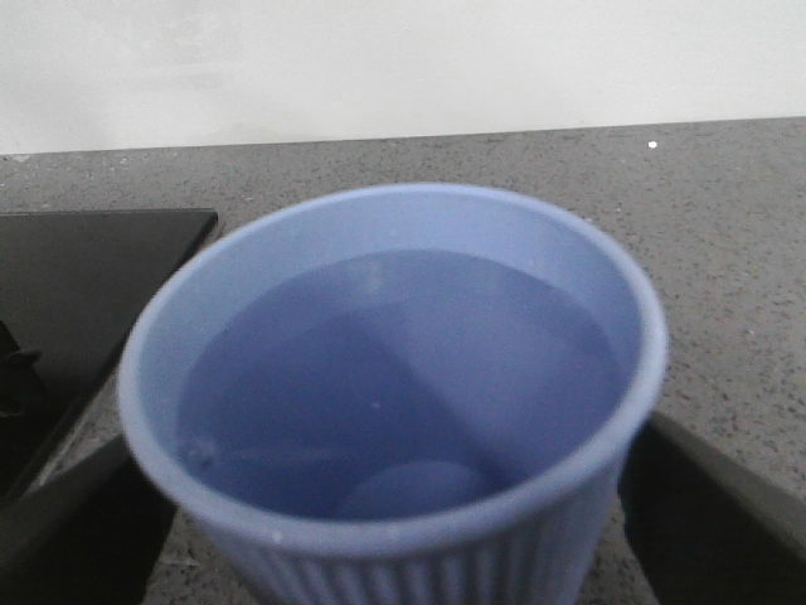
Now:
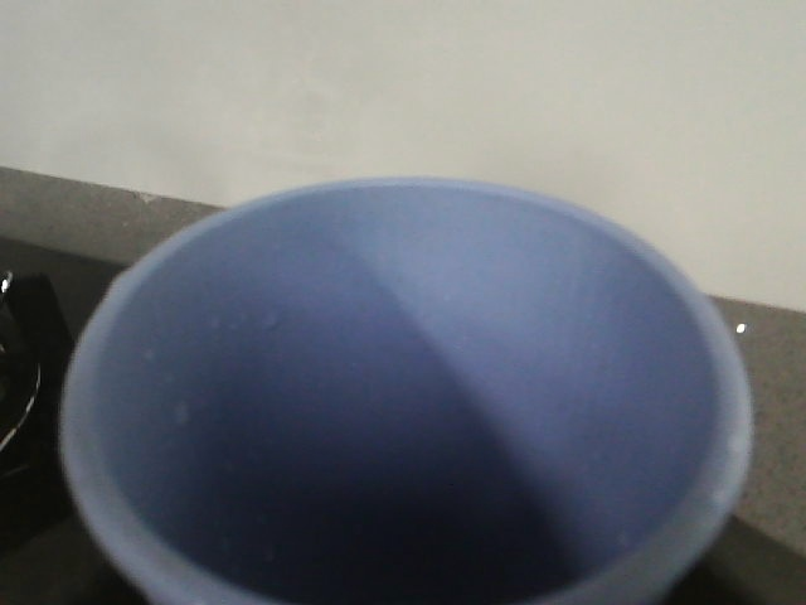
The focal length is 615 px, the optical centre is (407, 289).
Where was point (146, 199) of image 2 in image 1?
[21, 159]
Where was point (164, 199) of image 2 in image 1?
[40, 155]
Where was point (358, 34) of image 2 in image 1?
out of view
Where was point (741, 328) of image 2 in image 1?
[653, 144]
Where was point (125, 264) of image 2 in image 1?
[12, 214]
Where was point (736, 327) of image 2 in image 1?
[647, 144]
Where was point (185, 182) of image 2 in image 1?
[60, 131]
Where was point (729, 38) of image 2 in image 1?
out of view
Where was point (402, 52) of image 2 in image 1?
out of view
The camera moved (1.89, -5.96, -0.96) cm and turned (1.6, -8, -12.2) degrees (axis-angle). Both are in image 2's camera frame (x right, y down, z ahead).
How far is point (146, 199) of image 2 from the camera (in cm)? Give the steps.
Match in image 1: (21, 159)
Lens distortion: small
Corrected for the turn = (21, 159) rotated by (-1.6, 8, 12.2) degrees = (164, 121)
Parallax in y = 121 - 199 = -78 px
Pixels from centre = 121 - 289 = -168 px
Depth = (focal length * move down - pixels from centre * move ahead) / parallax = (615 * (-5.96) - (-168) * (-0.96)) / (-78) = (-3665.4 - 161.28) / (-78) = -3826.68 / (-78) = 49.1 cm
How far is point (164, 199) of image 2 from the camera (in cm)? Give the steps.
Match in image 1: (40, 155)
Lens distortion: small
Corrected for the turn = (40, 155) rotated by (-1.6, 8, 12.2) degrees = (181, 121)
Parallax in y = 121 - 199 = -78 px
Pixels from centre = 121 - 289 = -168 px
Depth = (focal length * move down - pixels from centre * move ahead) / parallax = (615 * (-5.96) - (-168) * (-0.96)) / (-78) = (-3665.4 - 161.28) / (-78) = -3826.68 / (-78) = 49.1 cm
